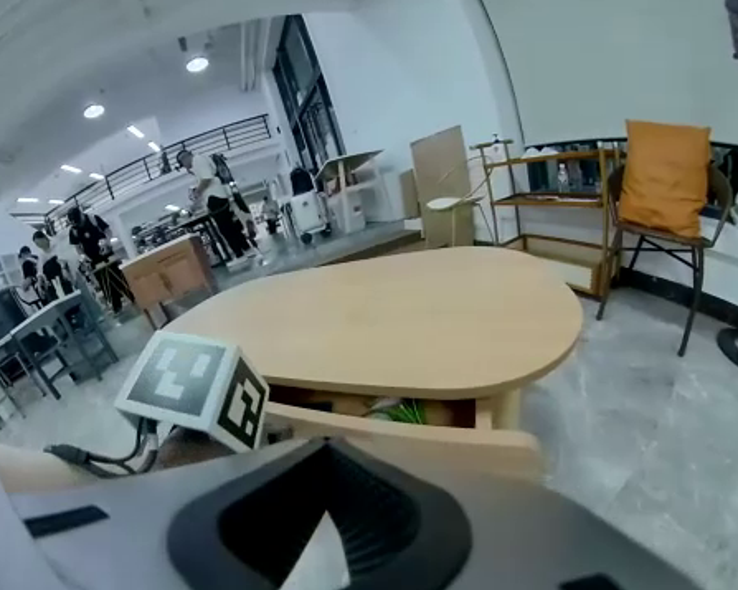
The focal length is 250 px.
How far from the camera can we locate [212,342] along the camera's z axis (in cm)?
14.3

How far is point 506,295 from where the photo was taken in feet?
1.228

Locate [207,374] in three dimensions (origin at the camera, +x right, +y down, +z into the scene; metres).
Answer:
(-0.096, 0.047, 0.125)

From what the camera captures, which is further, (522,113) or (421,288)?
(522,113)

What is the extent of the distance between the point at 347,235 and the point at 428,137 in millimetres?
1144

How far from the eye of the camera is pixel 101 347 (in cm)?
148.9

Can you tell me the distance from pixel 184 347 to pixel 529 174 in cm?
212.4

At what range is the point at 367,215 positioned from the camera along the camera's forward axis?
3032mm

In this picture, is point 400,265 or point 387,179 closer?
point 400,265

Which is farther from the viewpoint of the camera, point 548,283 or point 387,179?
point 387,179

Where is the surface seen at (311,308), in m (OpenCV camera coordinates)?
(-0.116, 0.027, 0.496)

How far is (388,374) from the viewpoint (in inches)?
10.55

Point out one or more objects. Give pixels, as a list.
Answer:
- orange chair (664, 174)

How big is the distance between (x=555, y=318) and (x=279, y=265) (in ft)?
7.066

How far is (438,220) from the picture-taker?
2.184 metres

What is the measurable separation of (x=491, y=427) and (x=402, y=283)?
32.8 centimetres

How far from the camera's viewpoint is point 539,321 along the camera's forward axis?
0.293 m

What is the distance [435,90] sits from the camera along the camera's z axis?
1.694 meters
